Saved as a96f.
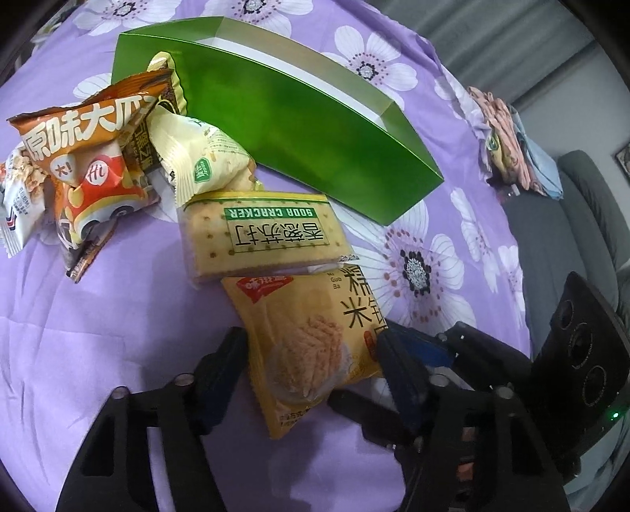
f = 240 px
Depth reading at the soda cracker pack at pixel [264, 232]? Close to 13.0 cm.
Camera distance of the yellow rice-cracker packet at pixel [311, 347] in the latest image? Its depth is about 10.3 cm.
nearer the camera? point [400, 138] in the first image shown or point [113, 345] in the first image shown Should be point [113, 345] in the first image shown.
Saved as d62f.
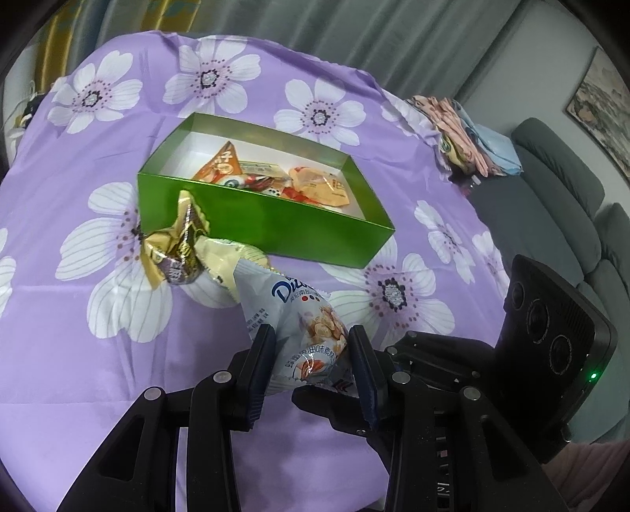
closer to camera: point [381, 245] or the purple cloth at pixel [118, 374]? Going with the purple cloth at pixel [118, 374].
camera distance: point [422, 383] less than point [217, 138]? Yes
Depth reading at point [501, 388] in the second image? It's 9.8 cm away.
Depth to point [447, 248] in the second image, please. 47.6 cm or so.
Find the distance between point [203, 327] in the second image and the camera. 18.7 cm from the camera.
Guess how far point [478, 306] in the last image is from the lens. I'd estimate 39.9 cm.
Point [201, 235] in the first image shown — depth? 11.2 cm.
